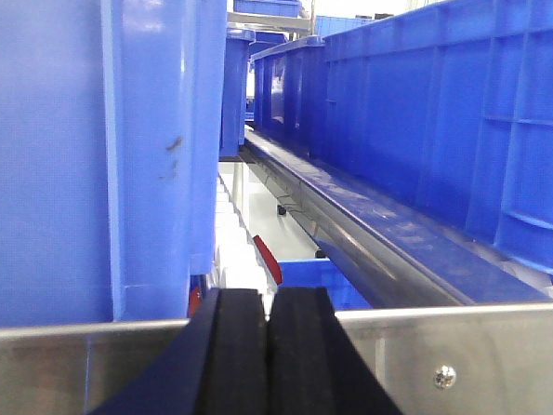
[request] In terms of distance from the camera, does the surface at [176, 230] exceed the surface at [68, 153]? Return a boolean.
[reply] true
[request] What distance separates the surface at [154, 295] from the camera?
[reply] 0.201 m
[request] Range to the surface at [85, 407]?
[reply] 0.179 m
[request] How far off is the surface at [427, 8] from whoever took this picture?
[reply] 0.356 m
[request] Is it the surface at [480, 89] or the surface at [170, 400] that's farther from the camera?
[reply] the surface at [480, 89]
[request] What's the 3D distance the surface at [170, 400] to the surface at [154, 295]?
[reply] 0.137 m
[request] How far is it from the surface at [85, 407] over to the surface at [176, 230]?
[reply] 0.076 m
